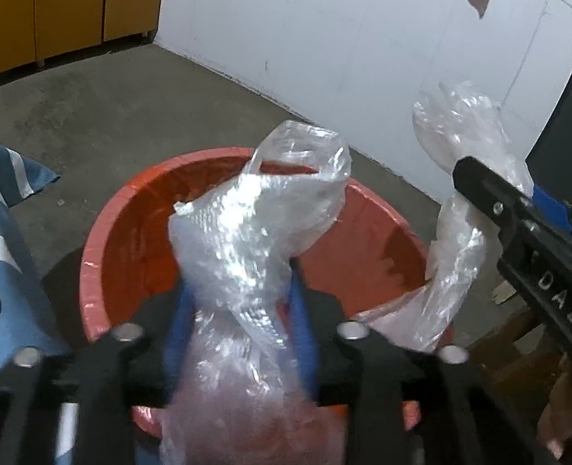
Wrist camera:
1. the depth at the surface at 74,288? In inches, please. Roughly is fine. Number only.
26
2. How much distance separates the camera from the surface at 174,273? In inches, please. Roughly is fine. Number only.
13
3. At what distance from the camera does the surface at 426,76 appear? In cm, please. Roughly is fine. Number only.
103
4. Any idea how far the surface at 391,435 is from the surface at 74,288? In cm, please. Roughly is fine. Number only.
77
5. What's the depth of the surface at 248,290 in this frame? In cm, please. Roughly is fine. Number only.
10
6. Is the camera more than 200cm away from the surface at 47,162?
No
